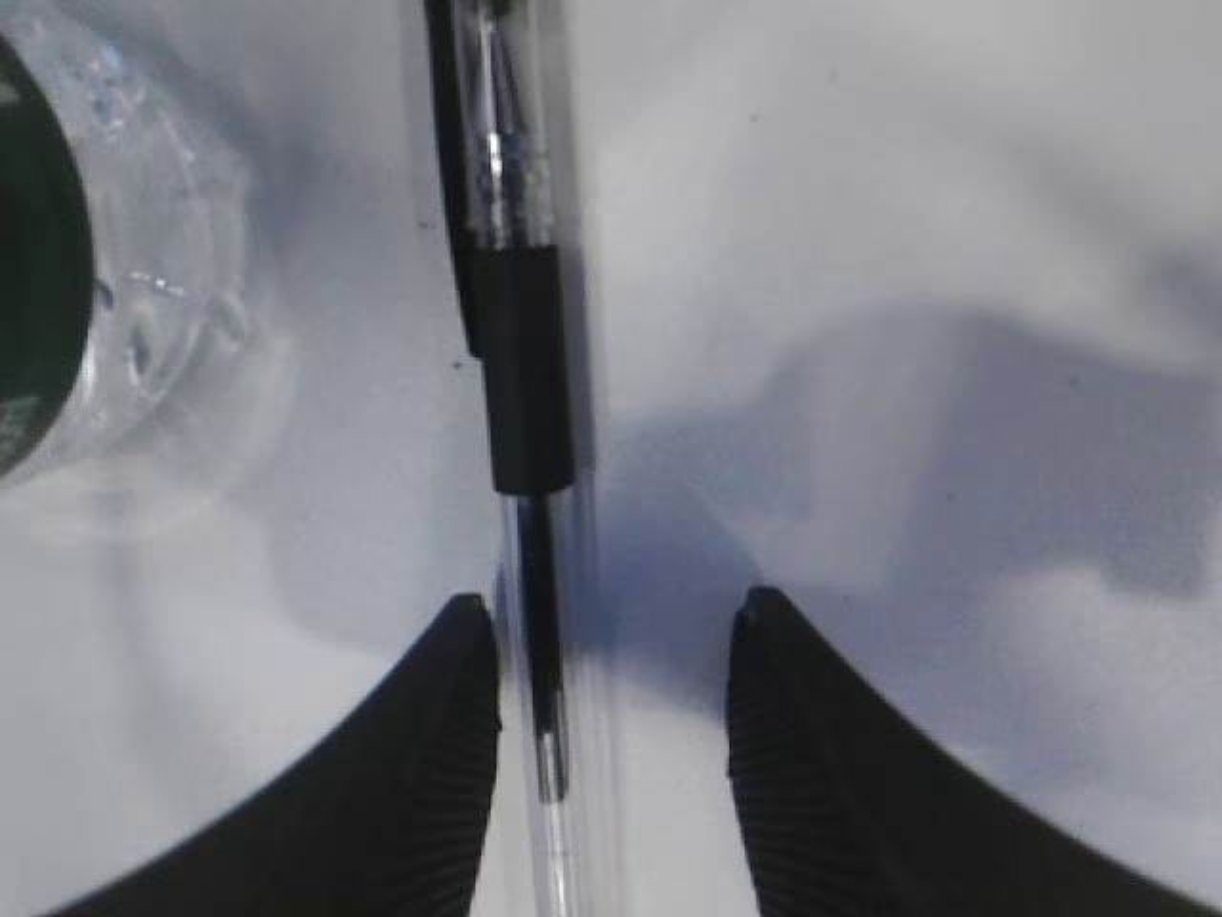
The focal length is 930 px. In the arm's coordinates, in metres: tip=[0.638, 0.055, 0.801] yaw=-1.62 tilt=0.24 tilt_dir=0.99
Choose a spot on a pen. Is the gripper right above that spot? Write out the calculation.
Pen: pixel (482, 39)
Spot straight below the gripper: (611, 602)
Error right in the picture ≈ -0.015 m
Error up in the picture ≈ 0.069 m
Picture right, in the arm's axes = (cos(yaw), sin(yaw)) = (cos(-1.62), sin(-1.62)) = (-0.049, -0.999)
Picture up, in the arm's axes = (-sin(yaw), cos(yaw)) = (0.999, -0.049)
Move = error right × picture right + error up × picture up = -0.015 × (-0.049, -0.999) + 0.069 × (0.999, -0.049) = (0.070, 0.012) m
New position = tip + move = (0.638, 0.055) + (0.070, 0.012) = (0.708, 0.067) m
Length of the move = √(0.070² + 0.012²) = 0.071 m
Lined up (within 0.02 m)? 0.071 ≥ 0.02, so no
